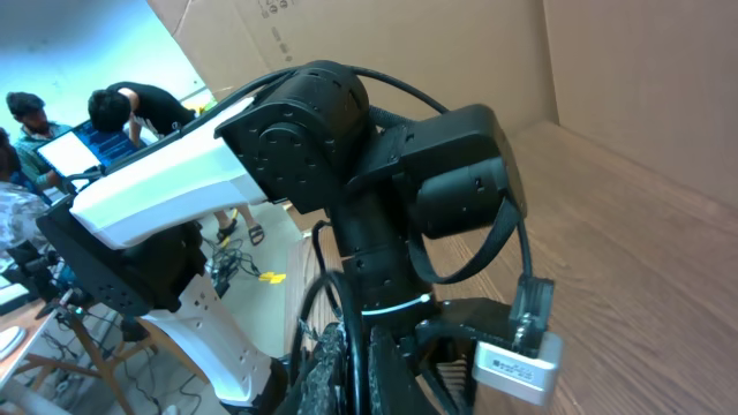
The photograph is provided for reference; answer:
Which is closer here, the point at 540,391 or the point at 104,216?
the point at 540,391

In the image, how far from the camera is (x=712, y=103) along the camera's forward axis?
0.545 m

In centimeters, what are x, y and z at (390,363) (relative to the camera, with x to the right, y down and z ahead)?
(0.5, 3.0, 7.1)

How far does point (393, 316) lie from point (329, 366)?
168 mm

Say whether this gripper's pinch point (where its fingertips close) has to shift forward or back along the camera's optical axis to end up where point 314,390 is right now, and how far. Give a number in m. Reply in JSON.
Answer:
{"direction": "back", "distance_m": 0.033}

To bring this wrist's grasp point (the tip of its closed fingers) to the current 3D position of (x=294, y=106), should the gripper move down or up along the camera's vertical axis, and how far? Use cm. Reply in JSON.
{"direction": "up", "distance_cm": 8.5}

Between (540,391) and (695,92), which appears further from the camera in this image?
(695,92)

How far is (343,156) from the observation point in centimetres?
21.0

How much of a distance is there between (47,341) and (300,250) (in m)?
2.523

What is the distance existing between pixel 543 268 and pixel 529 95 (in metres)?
0.542

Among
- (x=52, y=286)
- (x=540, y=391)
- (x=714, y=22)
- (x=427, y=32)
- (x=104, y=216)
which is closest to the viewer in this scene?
(x=540, y=391)

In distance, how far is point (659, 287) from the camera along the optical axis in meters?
0.534

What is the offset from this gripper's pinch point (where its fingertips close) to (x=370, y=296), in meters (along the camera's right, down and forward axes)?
(0.003, 0.023, 0.142)

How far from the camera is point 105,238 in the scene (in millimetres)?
310

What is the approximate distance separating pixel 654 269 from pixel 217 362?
62.7cm

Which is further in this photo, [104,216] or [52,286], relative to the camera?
[52,286]

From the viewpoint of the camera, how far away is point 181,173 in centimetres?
24.8

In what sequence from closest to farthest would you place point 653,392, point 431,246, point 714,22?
point 653,392 < point 714,22 < point 431,246

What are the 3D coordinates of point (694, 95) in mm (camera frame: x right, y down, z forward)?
(500, -168, 564)

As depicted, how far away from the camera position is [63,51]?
3.482 m

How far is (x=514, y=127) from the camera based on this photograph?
1.032m

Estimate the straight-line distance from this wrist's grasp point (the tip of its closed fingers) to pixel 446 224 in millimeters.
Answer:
132

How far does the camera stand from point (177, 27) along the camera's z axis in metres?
0.788

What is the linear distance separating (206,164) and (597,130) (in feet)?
2.858

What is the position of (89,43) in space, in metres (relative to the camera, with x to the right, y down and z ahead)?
(-2.597, -1.524, 3.484)

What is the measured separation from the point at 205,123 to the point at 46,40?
4495 mm

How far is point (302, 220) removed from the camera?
105.2 centimetres
